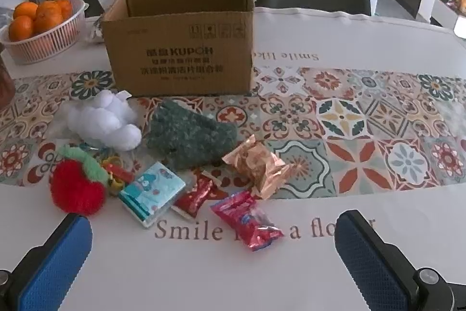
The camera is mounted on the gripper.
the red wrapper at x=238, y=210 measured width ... 3.9 cm
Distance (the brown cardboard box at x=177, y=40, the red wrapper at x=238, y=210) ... 25.9 cm
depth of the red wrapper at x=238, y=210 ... 33.1 cm
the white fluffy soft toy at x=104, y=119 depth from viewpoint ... 40.6 cm
